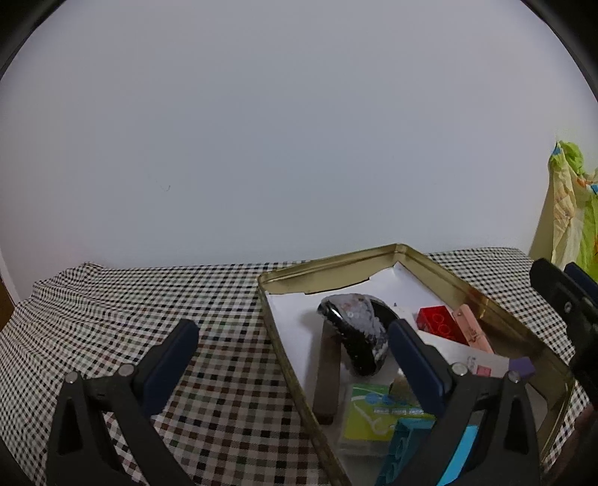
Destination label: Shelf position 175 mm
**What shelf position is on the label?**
175 mm

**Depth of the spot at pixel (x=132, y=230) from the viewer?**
About 0.329 metres.

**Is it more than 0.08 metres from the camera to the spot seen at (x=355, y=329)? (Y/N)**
Y.

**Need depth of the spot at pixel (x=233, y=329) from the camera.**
About 0.217 metres.

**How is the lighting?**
Somewhat dim and even.

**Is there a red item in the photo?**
Yes, there is a small red item among the other objects.

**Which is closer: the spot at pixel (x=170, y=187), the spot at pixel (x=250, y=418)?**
The spot at pixel (x=250, y=418).

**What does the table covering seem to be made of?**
It seems to be made of woven fabric.

